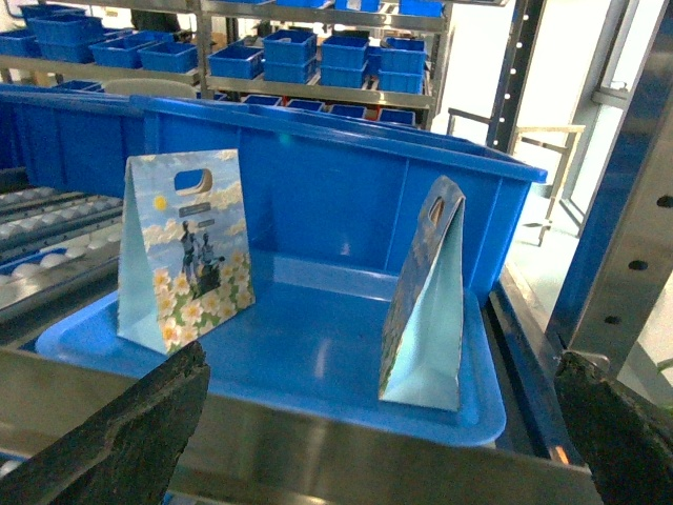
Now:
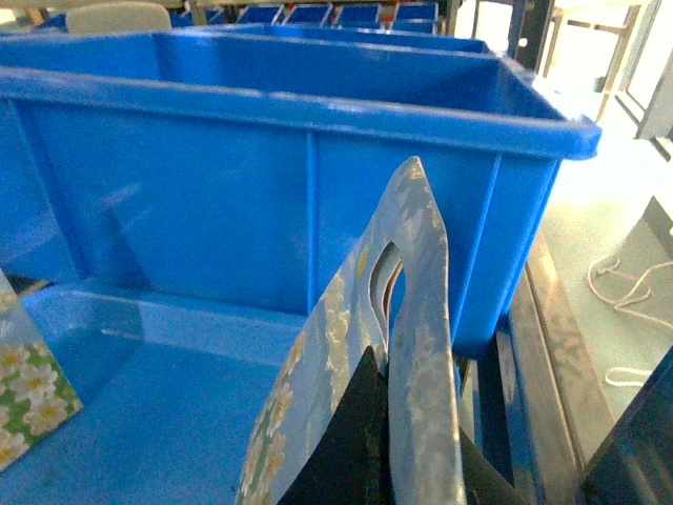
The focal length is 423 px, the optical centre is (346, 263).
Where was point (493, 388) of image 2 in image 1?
[491, 320]
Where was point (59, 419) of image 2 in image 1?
[247, 303]
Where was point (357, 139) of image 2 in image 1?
[431, 165]
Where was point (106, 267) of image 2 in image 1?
[253, 234]
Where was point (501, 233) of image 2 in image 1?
[499, 221]
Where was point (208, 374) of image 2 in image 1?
[321, 298]
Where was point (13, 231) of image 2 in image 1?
hidden
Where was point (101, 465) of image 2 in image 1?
[278, 325]
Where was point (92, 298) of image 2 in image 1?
hidden
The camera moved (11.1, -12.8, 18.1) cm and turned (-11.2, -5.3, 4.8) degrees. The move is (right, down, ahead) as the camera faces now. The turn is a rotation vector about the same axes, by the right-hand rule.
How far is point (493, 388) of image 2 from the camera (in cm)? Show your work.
In image 1: (491, 320)
Lens distortion: small
Corrected for the turn = (491, 320) rotated by (11.2, 5.3, -4.8) degrees = (537, 223)
Shift in y = 223 − 388 = -165 px
Pixels from centre = 223 − 263 = -40 px
Depth = (focal length × move down − pixels from centre × move ahead) / shift = (423 × (-12.8) − (-40) × 18.1) / (-165) = (-5414.4 − (-724)) / (-165) = -4690.4 / (-165) = 28.4 cm
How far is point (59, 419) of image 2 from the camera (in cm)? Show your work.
In image 1: (247, 303)
Lens distortion: small
Corrected for the turn = (247, 303) rotated by (11.2, 5.3, -4.8) degrees = (288, 227)
Shift in x = 288 − 59 = 229 px
Pixels from centre = 288 − 346 = -58 px
Depth = (focal length × move right − pixels from centre × move ahead) / shift = (423 × 11.1 − (-58) × 18.1) / 229 = (4695.3 − (-1049.8)) / 229 = 5745.1 / 229 = 25.1 cm
